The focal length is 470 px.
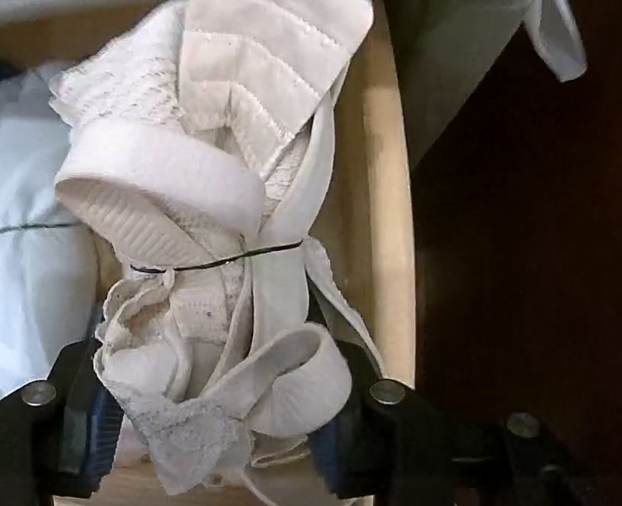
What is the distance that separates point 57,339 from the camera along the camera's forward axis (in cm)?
18.6

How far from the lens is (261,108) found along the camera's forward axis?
9.5 cm

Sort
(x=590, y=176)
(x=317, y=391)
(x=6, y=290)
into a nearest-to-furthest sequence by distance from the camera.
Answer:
(x=317, y=391) < (x=6, y=290) < (x=590, y=176)

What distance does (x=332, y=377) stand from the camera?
0.084 metres

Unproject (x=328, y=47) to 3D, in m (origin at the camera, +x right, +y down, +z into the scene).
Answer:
(0.005, -0.042, 0.091)

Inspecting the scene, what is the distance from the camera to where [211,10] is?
0.286 feet

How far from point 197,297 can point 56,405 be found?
1.35 inches

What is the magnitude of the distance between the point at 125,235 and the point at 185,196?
0.016m

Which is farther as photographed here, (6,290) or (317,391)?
(6,290)

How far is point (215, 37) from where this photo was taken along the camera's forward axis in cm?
9.0

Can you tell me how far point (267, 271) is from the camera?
0.306ft

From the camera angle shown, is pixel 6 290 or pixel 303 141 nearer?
pixel 303 141

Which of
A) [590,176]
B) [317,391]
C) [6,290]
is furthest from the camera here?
[590,176]

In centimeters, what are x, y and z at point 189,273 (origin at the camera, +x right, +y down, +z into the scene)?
(-2.4, 0.4, 9.1)

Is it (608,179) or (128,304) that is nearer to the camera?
(128,304)

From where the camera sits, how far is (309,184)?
0.099 meters

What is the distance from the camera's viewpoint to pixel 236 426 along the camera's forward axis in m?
0.085

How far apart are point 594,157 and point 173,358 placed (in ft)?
0.825

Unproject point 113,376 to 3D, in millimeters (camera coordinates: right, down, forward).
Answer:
(-36, 24, 81)

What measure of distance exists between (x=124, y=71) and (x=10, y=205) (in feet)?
0.377

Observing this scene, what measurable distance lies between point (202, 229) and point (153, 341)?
0.024m

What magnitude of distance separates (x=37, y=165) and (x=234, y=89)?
0.119m

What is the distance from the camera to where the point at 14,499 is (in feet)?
0.166
